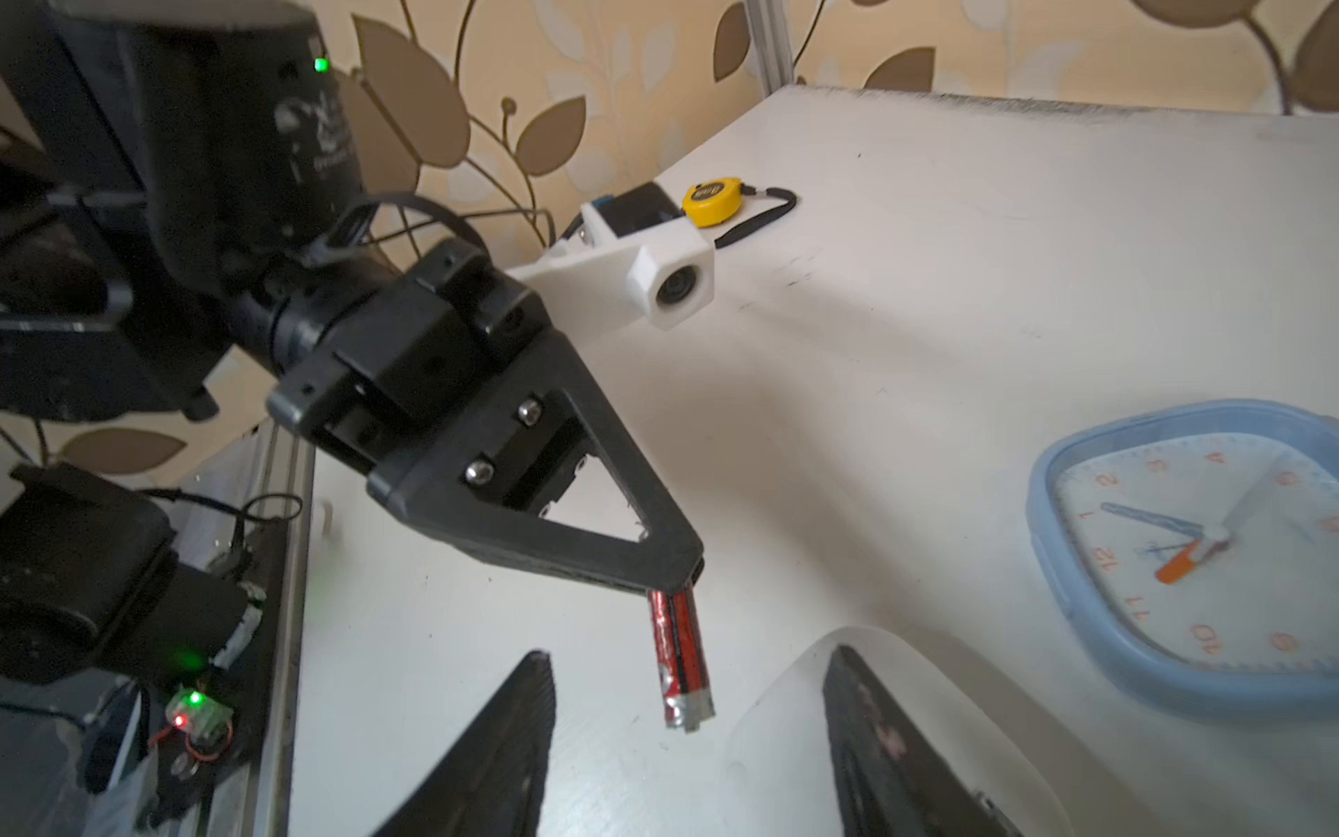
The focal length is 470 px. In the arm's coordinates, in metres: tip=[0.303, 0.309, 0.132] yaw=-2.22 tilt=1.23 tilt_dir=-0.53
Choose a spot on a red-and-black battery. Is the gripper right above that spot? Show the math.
Red-and-black battery: at (681, 656)
Where the gripper would land: (768, 756)
Error right in the image ≈ -0.011 m
Error up in the image ≈ 0.013 m
Image right, in the arm's axes = (cos(yaw), sin(yaw)) = (cos(-2.22), sin(-2.22)) = (-0.605, -0.797)
Image up, in the arm's axes = (-sin(yaw), cos(yaw)) = (0.797, -0.605)
Move = error right * image right + error up * image up = -0.011 * (-0.605, -0.797) + 0.013 * (0.797, -0.605) = (0.017, 0.001) m
Target = tip + move = (0.303, 0.309) + (0.017, 0.001) = (0.320, 0.310) m
Distance to move = sqrt(0.017^2 + 0.001^2) = 0.017 m
Lined up (within 0.02 m)? 0.017 < 0.02, so yes
